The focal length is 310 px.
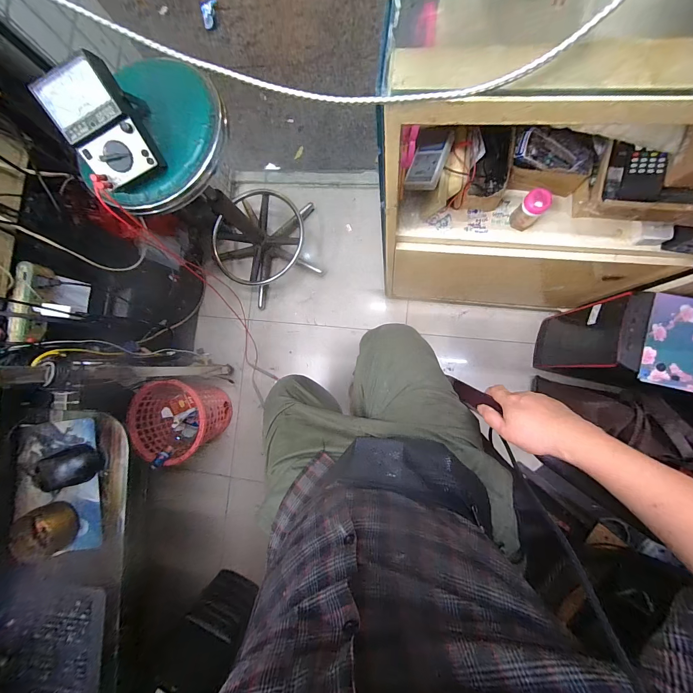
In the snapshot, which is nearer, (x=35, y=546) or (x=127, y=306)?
(x=35, y=546)

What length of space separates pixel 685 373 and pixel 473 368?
0.550m

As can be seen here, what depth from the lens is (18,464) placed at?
56.1cm

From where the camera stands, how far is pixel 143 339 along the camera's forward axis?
97.2cm

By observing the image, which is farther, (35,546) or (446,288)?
(446,288)

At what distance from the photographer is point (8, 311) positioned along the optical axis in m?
0.626

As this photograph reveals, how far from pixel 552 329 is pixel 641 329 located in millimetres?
339

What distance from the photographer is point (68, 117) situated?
50.9 cm

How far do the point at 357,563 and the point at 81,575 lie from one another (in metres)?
0.538

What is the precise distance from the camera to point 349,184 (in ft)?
4.189

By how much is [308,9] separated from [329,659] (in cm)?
230.5

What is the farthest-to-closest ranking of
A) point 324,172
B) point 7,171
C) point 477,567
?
point 324,172, point 7,171, point 477,567

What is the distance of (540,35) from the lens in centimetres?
41.6

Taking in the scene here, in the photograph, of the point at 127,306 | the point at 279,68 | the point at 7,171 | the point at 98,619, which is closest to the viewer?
the point at 98,619

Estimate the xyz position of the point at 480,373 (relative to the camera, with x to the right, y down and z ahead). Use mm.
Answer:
(500, 102, 1165)

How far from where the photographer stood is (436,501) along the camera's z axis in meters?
0.424

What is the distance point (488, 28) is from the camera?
1.408 ft

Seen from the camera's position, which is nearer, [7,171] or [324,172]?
[7,171]

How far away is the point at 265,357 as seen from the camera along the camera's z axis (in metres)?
1.225

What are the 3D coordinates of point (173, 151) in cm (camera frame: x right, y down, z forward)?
(-32.6, -36.6, 58.7)

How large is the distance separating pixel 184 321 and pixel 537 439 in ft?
3.777

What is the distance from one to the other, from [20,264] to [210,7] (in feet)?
6.090

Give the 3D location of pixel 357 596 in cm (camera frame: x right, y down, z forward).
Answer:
(1.1, 24.3, 30.4)
